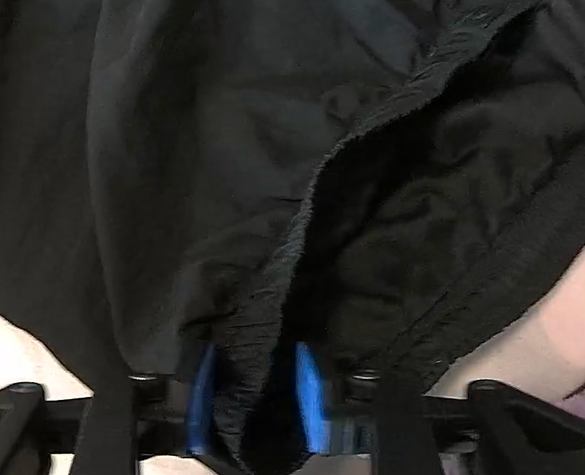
The surface at 208,110 and the surface at 577,213 are 5.9 inches apart.
The black shorts near 256,40 and the surface at 530,422 are 6.7 inches apart.
The surface at 270,126 and the surface at 534,131 are 4.0 inches apart.
The surface at 530,147 and the surface at 29,394 are 7.3 inches apart.
Of the black shorts near 256,40 and the surface at 29,394, the one in front from the camera's view is the surface at 29,394.
